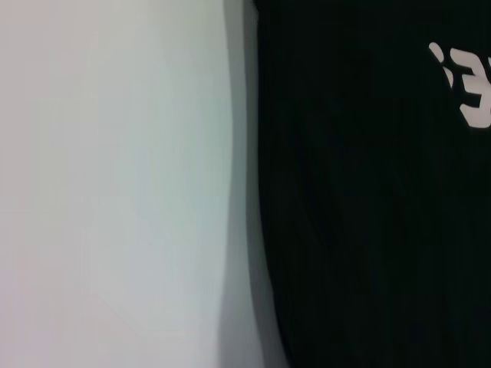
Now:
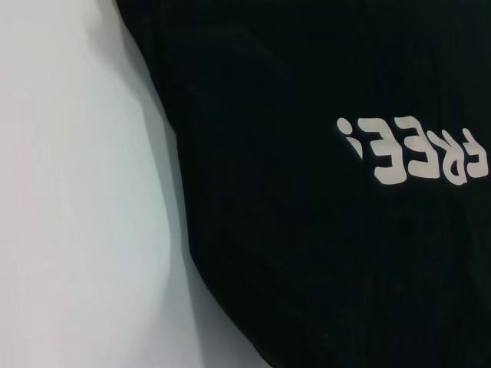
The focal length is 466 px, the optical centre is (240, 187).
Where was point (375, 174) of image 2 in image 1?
[461, 111]
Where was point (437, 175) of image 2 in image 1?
out of view
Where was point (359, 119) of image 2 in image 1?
[452, 50]
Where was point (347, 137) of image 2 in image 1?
[441, 64]
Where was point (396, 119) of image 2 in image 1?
[489, 59]
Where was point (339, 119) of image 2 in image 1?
[431, 44]
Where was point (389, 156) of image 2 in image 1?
[479, 96]
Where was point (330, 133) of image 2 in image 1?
[425, 55]
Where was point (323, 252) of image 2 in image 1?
[398, 180]
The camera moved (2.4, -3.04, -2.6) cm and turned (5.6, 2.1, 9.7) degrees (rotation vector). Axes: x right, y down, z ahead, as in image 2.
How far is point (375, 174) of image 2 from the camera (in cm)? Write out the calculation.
In image 1: (461, 111)
Lens distortion: small
Corrected for the turn = (461, 111) rotated by (-5.6, -2.1, -9.7) degrees = (426, 124)
Shift in x = 426 - 375 = 51 px
Pixels from centre = 426 - 240 = 186 px
Depth = (focal length × move right - pixels from centre × move ahead) / shift = (466 × 2.4 - 186 × (-2.6)) / 51 = (1118.4 - (-483.6)) / 51 = 1602 / 51 = 31.4 cm
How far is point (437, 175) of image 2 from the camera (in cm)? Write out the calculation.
In image 1: out of view, so can't triangulate
Estimated depth ≈ 36.3 cm
